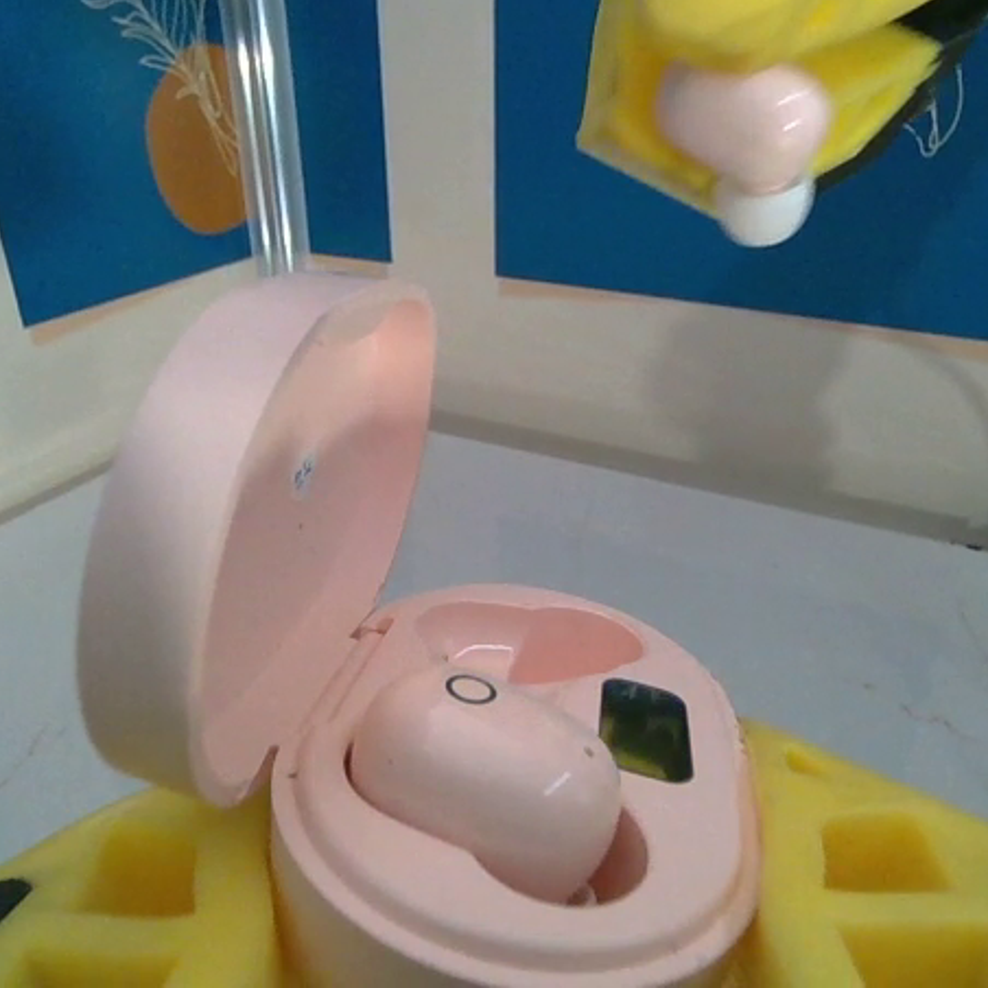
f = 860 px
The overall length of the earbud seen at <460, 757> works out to 0.02 metres.
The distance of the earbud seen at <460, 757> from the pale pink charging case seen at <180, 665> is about 0.02 metres.
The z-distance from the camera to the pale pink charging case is 0.06 metres.
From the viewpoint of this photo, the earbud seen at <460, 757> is 0.07 metres away.
